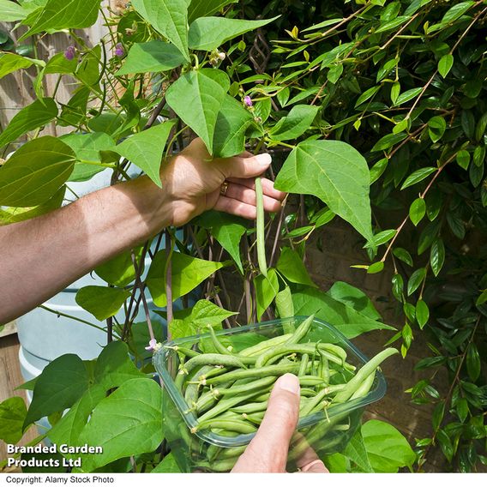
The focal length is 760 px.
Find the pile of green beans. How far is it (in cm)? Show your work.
Position in the image: (253, 382)
Edge pixels: (186, 399), (395, 351)
Size in the image = sqrt((395 - 186)^2 + (399 - 351)^2) = 214 px
True size: about 18.8 cm
Distance from the camera = focal length * true size / size in the image = 760 * 18.8 / 214 = 66.8 cm
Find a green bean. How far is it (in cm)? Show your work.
Position in the image: (261, 228)
Edge pixels: (258, 177), (263, 275)
Size in the image = sqrt((263 - 258)^2 + (275 - 177)^2) = 98 px
True size: about 9.6 cm
Distance from the camera = focal length * true size / size in the image = 760 * 9.6 / 98 = 74.4 cm
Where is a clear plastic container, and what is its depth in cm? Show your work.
Position in the image: (231, 447)
Edge pixels: (163, 414), (384, 385)
Size in the image = sqrt((384 - 163)^2 + (414 - 385)^2) = 223 px
True size: about 19.7 cm
Distance from the camera = focal length * true size / size in the image = 760 * 19.7 / 223 = 67.1 cm
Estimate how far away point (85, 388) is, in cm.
87.1
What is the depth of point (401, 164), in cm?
99.9
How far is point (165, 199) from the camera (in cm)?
81.4
